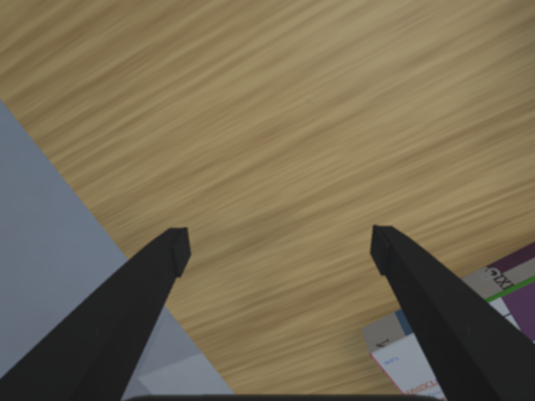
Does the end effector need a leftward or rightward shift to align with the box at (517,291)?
right
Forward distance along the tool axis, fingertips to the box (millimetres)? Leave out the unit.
17
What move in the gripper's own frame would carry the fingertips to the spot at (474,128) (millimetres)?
106 right, 45 up and 40 forward
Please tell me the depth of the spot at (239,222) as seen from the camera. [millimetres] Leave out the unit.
181
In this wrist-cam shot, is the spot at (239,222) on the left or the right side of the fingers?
left
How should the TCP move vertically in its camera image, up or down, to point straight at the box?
down
